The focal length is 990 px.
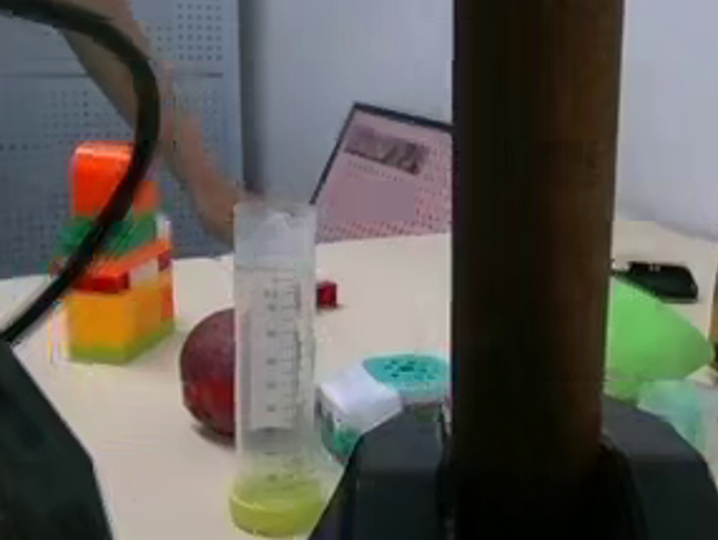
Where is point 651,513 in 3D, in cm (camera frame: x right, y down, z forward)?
(2.1, 1.8, 7.0)

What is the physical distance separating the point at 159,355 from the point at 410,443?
50.9 centimetres

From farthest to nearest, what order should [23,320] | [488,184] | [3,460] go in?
[23,320] → [3,460] → [488,184]

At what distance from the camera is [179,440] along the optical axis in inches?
18.25

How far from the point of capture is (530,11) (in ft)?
0.229

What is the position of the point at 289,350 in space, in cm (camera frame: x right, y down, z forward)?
(-2.6, 3.1, 37.7)

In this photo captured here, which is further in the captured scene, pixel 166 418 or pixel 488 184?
pixel 166 418

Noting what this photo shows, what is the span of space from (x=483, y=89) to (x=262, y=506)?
328 millimetres

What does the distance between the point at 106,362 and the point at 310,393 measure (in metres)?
0.209

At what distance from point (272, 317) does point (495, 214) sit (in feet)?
0.988

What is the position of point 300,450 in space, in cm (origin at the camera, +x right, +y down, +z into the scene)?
(-2.3, 7.1, 38.7)

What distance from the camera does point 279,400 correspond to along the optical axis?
1.244 ft

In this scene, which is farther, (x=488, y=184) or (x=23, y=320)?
(x=23, y=320)

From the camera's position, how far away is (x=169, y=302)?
0.611 m

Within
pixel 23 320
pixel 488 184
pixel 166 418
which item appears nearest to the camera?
pixel 488 184

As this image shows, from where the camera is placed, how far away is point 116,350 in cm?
55.8

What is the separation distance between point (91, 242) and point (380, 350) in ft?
1.234

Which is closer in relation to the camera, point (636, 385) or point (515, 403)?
point (515, 403)

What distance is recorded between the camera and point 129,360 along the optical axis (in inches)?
22.13

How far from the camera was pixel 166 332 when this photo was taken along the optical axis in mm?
607

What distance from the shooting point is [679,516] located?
70mm

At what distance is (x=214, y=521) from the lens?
1.273ft
